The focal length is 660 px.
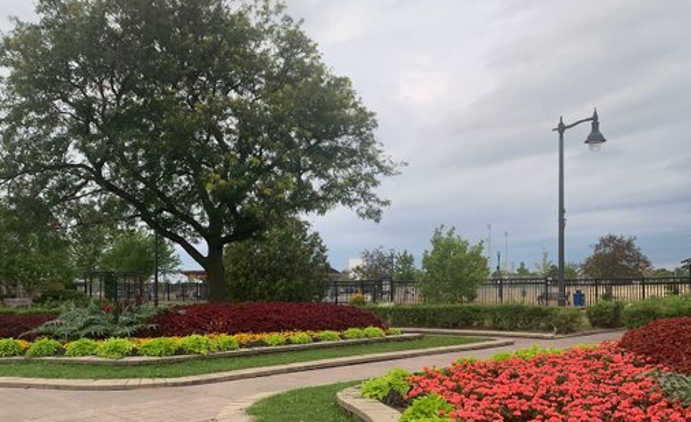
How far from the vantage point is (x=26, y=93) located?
59.4 ft

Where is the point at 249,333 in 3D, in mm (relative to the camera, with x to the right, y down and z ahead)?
(-2036, 2597, 13917)

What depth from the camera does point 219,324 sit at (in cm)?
1393

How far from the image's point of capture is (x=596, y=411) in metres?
5.73

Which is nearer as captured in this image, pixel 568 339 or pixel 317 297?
pixel 568 339

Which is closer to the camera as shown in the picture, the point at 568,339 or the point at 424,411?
the point at 424,411

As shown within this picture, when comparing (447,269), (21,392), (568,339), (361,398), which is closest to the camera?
(361,398)

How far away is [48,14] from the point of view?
768 inches

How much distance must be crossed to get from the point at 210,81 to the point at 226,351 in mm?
10391

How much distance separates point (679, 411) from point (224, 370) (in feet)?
23.3

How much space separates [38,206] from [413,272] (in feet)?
57.7

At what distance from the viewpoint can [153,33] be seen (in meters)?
19.1

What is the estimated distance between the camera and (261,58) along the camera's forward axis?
799 inches

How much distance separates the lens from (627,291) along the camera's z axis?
25.6m

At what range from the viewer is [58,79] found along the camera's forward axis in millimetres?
18868

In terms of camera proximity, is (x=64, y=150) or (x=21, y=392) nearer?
(x=21, y=392)

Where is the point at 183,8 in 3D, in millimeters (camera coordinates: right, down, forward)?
(-4754, -5929, 19436)

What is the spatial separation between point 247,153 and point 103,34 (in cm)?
528

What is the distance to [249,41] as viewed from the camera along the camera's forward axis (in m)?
20.6

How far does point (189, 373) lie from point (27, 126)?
39.5ft

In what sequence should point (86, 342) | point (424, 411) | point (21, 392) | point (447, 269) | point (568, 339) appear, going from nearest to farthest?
point (424, 411), point (21, 392), point (86, 342), point (568, 339), point (447, 269)

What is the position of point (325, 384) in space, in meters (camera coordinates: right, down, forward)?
(-0.30, 2.60, 9.90)

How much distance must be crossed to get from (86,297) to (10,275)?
9374 mm
